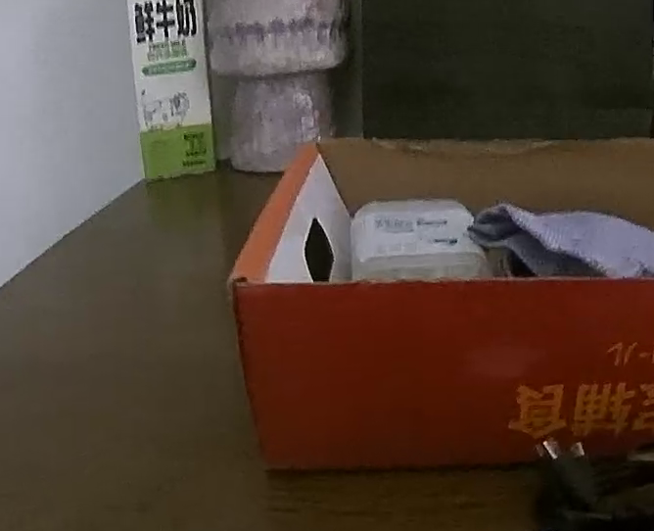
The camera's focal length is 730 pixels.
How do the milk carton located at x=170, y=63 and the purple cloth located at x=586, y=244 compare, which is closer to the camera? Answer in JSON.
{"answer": "purple cloth"}
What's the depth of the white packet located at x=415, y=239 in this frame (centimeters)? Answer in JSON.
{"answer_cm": 34.2}
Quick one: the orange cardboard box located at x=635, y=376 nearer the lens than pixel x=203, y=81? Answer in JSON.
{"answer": true}
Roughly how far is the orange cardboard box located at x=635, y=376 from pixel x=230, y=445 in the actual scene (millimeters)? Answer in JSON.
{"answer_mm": 153}
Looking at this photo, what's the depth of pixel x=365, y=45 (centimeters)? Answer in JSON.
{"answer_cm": 62.7}
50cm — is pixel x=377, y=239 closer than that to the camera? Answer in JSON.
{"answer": true}
